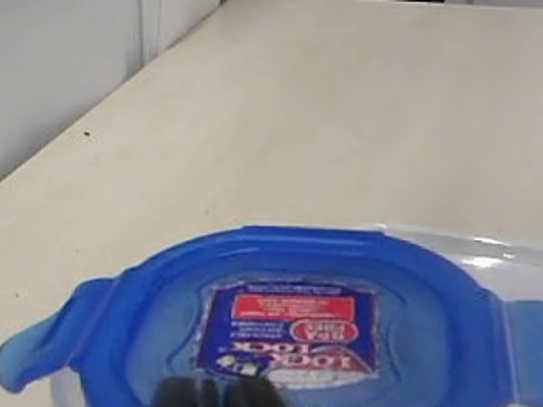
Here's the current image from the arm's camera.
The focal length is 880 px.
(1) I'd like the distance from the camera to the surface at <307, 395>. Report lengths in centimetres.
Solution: 15.8 centimetres.
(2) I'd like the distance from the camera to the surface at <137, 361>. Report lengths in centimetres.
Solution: 17.0 centimetres.
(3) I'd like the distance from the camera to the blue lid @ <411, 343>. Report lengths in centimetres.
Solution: 17.2 centimetres.
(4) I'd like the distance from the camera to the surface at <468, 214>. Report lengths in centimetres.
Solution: 60.9 centimetres.
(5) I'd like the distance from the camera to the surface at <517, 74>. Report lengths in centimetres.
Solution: 83.9 centimetres.
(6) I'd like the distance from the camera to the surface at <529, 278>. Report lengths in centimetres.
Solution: 53.3 centimetres.
